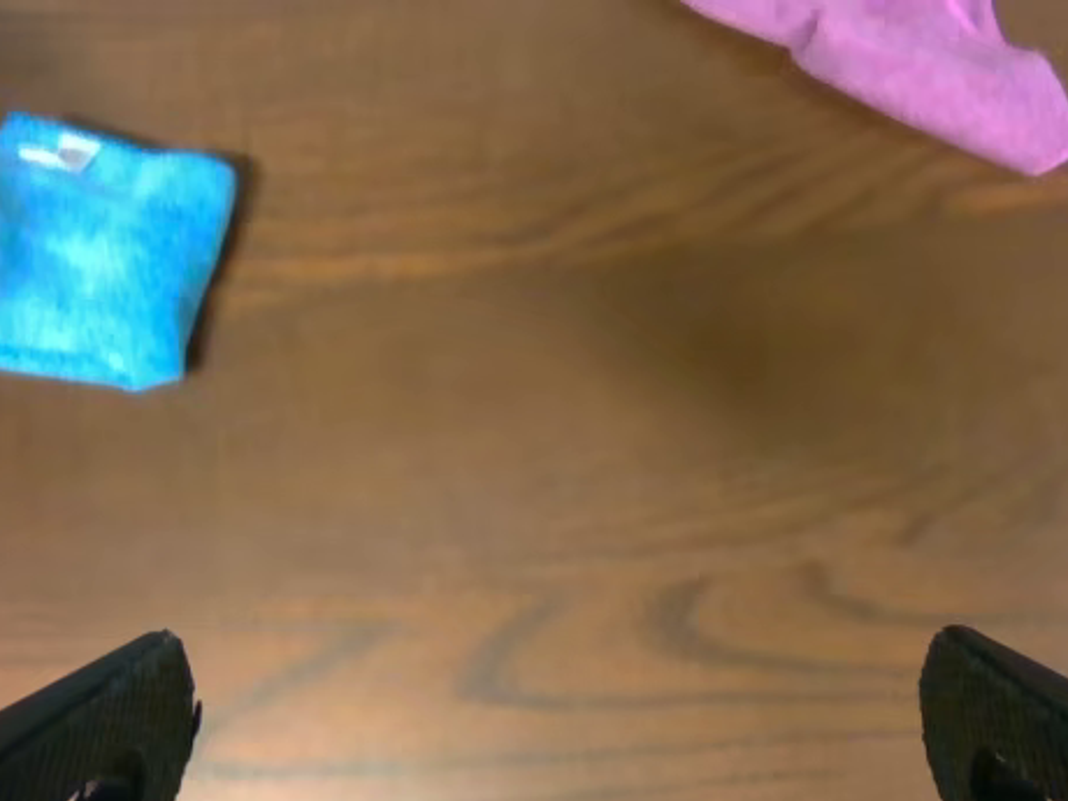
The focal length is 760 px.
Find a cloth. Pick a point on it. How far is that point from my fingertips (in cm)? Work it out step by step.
Where the fingertips would meet: at (541, 691), depth ≈ 9.5 cm
Cloth: at (73, 219), depth ≈ 37.4 cm
Forward = object depth - fingertip depth = 37.4 - 9.5 = 27.9 cm
Right of the fingertips ≈ -23.5 cm
Down from the fingertips ≈ -13.2 cm
Straight-line distance = √(forward² + right² + down²) = √(27.9² + (-23.5)² + (-13.2)²) = 38.8 cm
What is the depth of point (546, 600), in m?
0.365
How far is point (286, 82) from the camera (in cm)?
44.6
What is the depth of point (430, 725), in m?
0.349
